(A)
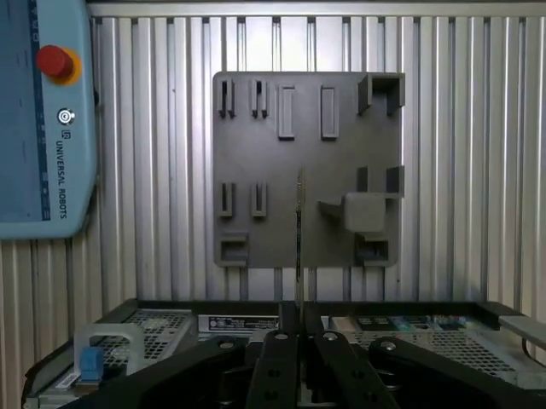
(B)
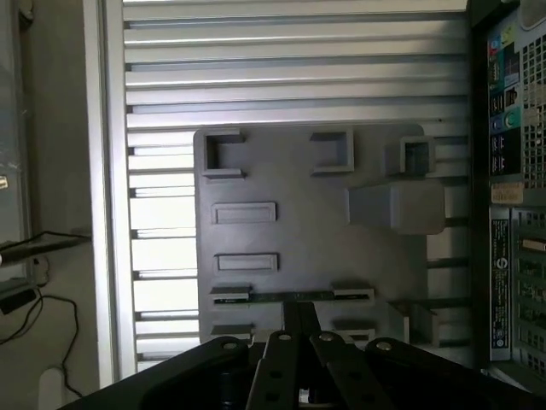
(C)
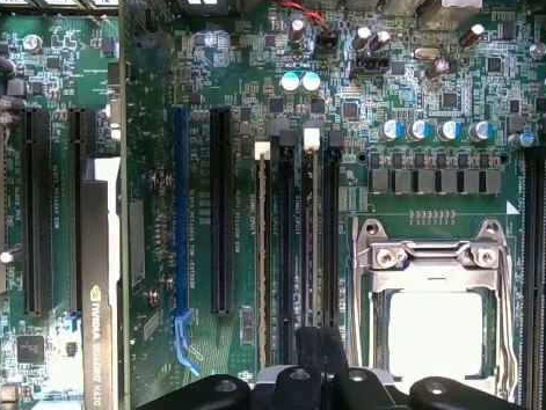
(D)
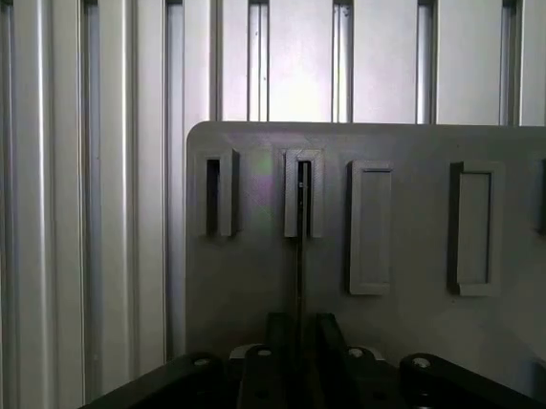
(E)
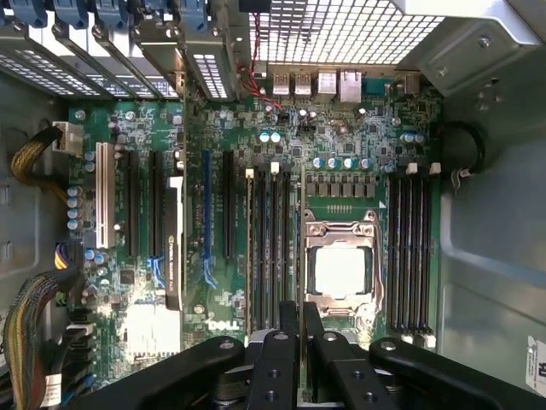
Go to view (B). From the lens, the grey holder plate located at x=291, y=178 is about 0.313 meters away.
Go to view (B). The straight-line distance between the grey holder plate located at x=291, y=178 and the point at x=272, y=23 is 0.152 meters.
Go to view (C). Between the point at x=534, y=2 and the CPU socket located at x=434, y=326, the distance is 0.154 meters.
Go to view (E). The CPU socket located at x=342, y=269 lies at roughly 0.287 meters from the camera.
